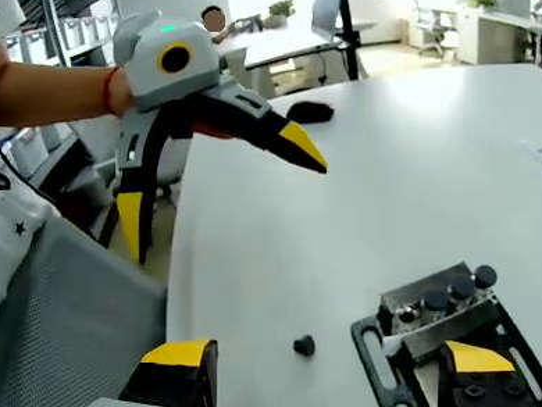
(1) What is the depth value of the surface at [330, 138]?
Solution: 49.9 cm
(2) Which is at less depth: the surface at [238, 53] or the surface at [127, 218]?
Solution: the surface at [127, 218]
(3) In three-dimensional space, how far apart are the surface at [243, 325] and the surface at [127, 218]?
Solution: 15.1 cm
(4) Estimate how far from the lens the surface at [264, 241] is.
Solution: 34.7 cm
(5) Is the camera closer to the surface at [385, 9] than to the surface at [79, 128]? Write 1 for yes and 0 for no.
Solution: 0
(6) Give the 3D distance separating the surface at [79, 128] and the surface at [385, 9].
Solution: 449.8 cm
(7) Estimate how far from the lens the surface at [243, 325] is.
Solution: 26.7 cm
